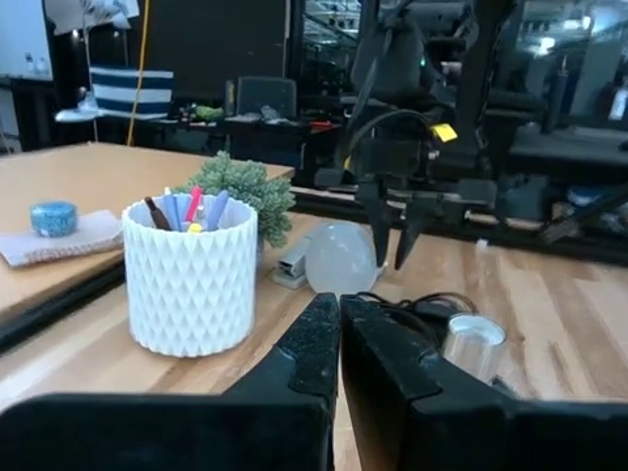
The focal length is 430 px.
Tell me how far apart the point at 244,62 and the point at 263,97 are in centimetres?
70.3

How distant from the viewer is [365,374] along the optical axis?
76 mm

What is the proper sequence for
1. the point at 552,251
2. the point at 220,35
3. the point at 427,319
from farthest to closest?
the point at 220,35 → the point at 552,251 → the point at 427,319

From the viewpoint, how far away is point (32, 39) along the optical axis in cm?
335.0

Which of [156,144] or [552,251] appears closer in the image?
[552,251]

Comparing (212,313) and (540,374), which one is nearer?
(212,313)

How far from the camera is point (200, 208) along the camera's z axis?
0.415 metres

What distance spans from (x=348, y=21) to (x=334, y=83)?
488mm

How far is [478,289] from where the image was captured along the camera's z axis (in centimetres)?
55.7

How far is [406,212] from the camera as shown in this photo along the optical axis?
43.1 cm

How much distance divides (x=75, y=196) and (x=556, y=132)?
130.9 centimetres

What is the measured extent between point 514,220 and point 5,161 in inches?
46.49

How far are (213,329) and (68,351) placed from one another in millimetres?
136

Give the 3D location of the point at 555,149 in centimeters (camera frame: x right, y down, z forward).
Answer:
(57.2, -20.4, 104.4)

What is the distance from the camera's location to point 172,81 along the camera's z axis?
2.264 metres

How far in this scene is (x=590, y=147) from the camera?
108.9 cm

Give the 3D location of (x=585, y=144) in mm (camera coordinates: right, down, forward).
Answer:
(692, -232, 1126)

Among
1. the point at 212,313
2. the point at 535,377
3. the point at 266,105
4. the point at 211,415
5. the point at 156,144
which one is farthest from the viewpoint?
the point at 266,105

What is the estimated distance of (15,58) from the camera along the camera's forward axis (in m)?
3.395

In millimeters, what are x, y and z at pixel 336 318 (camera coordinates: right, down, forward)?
(5, 18, 90)

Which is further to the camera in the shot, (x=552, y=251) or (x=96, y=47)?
(x=96, y=47)

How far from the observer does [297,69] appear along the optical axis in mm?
3520

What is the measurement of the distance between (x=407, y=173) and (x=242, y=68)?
3.316 m
